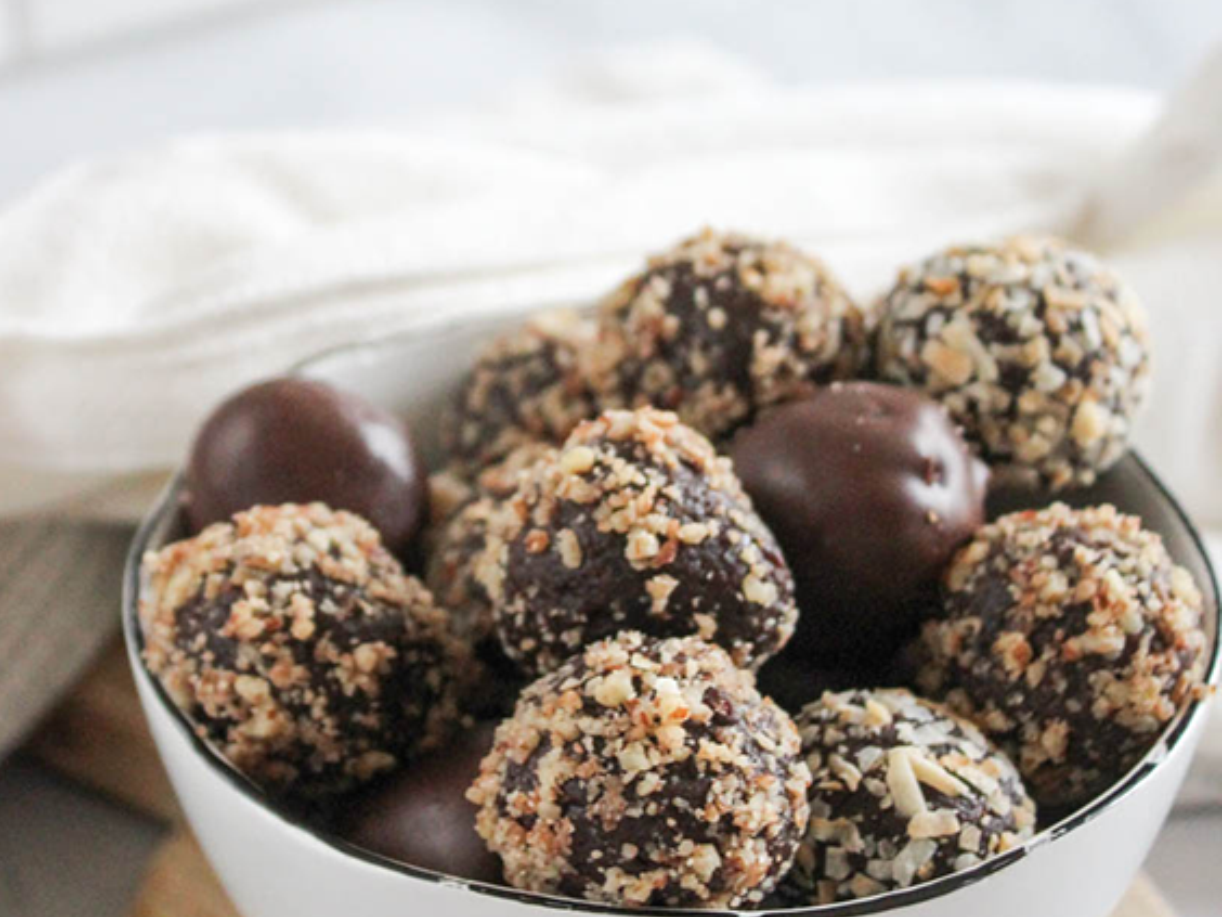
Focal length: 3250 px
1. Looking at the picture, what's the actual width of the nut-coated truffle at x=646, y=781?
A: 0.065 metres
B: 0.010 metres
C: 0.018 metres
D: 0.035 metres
D
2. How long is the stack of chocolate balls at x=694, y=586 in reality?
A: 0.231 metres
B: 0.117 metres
B
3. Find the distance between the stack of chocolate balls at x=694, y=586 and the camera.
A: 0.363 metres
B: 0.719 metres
A
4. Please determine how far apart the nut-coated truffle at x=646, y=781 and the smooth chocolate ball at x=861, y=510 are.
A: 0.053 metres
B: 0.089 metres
A
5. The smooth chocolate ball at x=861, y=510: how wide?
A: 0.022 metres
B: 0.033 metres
B
